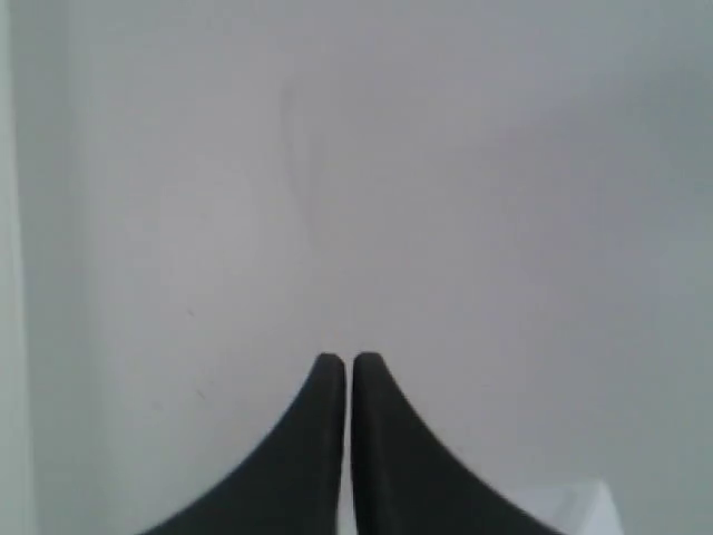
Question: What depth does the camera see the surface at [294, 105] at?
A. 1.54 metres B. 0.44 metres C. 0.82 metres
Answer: B. 0.44 metres

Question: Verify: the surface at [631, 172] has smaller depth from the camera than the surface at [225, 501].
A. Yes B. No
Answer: B. No

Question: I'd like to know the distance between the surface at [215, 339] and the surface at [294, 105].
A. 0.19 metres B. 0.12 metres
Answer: A. 0.19 metres

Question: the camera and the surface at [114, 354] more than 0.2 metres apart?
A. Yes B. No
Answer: A. Yes

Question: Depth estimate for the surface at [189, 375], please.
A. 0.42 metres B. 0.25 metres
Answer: A. 0.42 metres

